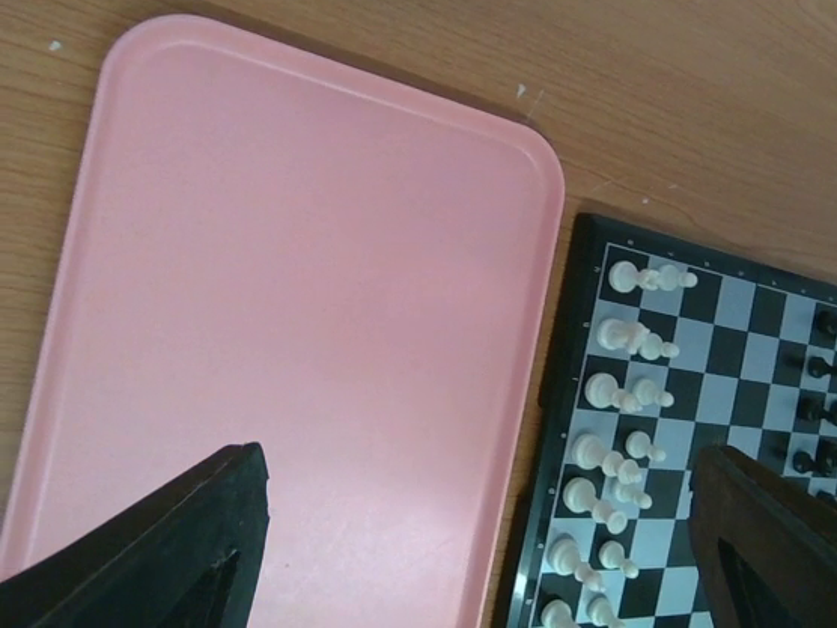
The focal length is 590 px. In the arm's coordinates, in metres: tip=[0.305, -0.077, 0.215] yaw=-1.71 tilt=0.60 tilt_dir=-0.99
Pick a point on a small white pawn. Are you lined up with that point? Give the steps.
Small white pawn: pixel (613, 559)
Spot straight below the gripper: (287, 324)
Offset right in the image ≈ 0.180 m
Offset up in the image ≈ -0.151 m
Image right, in the arm's axes = (cos(yaw), sin(yaw)) = (cos(-1.71), sin(-1.71)) = (-0.139, -0.990)
Image up, in the arm's axes = (-sin(yaw), cos(yaw)) = (0.990, -0.139)
Move = offset right × image right + offset up × image up = 0.180 × (-0.139, -0.990) + (-0.151) × (0.990, -0.139) = (-0.175, -0.157) m
New position = tip + move = (0.305, -0.077) + (-0.175, -0.157) = (0.130, -0.234) m
Distance to move = √((-0.175)² + (-0.157)²) = 0.235 m
Lined up (within 0.02 m)? 0.235 ≥ 0.02, so no
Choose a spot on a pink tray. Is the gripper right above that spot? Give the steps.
Pink tray: pixel (306, 265)
Spot straight below the gripper: (287, 324)
Offset right in the image ≈ 0.009 m
Offset up in the image ≈ 0.028 m
Image right, in the arm's axes = (cos(yaw), sin(yaw)) = (cos(-1.71), sin(-1.71)) = (-0.139, -0.990)
Image up, in the arm's axes = (-sin(yaw), cos(yaw)) = (0.990, -0.139)
Move = offset right × image right + offset up × image up = 0.009 × (-0.139, -0.990) + 0.028 × (0.990, -0.139) = (0.026, -0.013) m
New position = tip + move = (0.305, -0.077) + (0.026, -0.013) = (0.331, -0.090) m
Distance to move = √(0.026² + (-0.013)²) = 0.029 m
Lined up (within 0.02 m)? 0.029 ≥ 0.02, so no
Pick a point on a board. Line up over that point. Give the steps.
Board: pixel (744, 330)
Spot straight below the gripper: (287, 324)
Offset right in the image ≈ 0.289 m
Offset up in the image ≈ -0.022 m
Image right, in the arm's axes = (cos(yaw), sin(yaw)) = (cos(-1.71), sin(-1.71)) = (-0.139, -0.990)
Image up, in the arm's axes = (-sin(yaw), cos(yaw)) = (0.990, -0.139)
Move = offset right × image right + offset up × image up = 0.289 × (-0.139, -0.990) + (-0.022) × (0.990, -0.139) = (-0.062, -0.283) m
New position = tip + move = (0.305, -0.077) + (-0.062, -0.283) = (0.243, -0.360) m
Distance to move = √((-0.062)² + (-0.283)²) = 0.290 m
Already lined up (within 0.02 m)? 0.290 ≥ 0.02, so no
